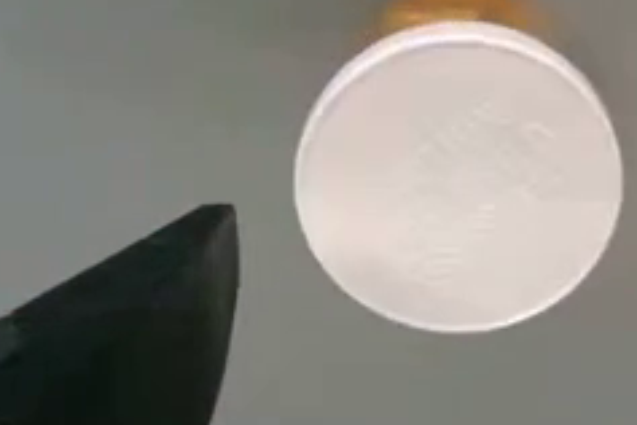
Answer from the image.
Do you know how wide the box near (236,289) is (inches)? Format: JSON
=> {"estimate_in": null}
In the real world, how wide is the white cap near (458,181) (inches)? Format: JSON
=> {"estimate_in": 1.7}
